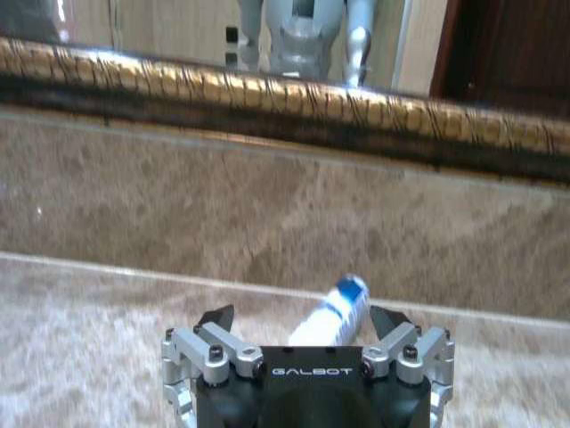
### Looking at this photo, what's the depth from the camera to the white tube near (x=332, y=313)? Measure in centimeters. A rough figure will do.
~26 centimeters

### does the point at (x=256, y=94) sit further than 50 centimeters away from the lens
no

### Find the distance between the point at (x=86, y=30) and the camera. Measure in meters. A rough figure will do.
~1.65 meters

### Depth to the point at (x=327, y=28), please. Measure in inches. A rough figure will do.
~41 inches

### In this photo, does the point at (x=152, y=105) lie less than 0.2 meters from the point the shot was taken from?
no

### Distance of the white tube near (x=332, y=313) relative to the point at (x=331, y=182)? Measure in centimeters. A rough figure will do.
~11 centimeters

